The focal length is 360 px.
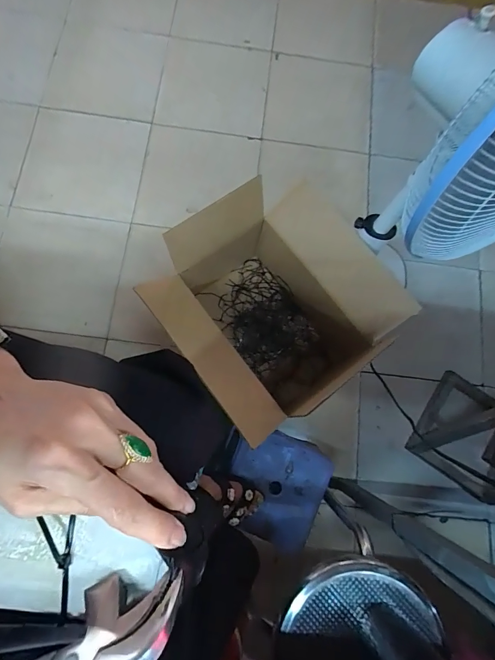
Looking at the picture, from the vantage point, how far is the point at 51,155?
1280mm

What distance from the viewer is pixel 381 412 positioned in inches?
43.93

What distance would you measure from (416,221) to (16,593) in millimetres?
542

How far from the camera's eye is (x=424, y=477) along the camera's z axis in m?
1.10

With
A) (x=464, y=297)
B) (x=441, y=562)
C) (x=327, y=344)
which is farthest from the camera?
(x=464, y=297)

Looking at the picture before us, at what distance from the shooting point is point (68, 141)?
128.0 cm

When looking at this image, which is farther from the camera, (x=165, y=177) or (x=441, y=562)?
(x=165, y=177)

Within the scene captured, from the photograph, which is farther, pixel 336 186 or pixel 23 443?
pixel 336 186

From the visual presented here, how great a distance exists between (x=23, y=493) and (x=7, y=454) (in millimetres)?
26

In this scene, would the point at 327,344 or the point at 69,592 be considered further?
the point at 327,344

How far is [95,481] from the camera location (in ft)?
0.55

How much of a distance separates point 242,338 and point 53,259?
694 millimetres

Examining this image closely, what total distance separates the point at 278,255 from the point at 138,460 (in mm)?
941

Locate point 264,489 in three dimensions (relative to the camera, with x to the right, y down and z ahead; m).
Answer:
(0.038, 0.359, 0.820)

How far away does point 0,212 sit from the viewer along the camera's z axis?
1.22 m

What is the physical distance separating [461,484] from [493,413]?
1.109 ft

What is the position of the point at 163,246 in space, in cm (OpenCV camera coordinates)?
(-28.2, -28.1, 122.5)

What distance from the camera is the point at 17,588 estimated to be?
0.20 metres

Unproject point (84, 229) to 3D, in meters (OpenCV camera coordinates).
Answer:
(-0.546, -0.335, 1.210)

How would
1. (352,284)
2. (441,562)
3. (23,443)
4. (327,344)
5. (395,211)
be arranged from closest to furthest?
(23,443)
(441,562)
(395,211)
(352,284)
(327,344)

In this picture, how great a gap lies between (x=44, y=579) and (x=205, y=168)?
1395 mm

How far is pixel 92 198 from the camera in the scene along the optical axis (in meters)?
1.27

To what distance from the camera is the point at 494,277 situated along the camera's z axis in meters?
1.24
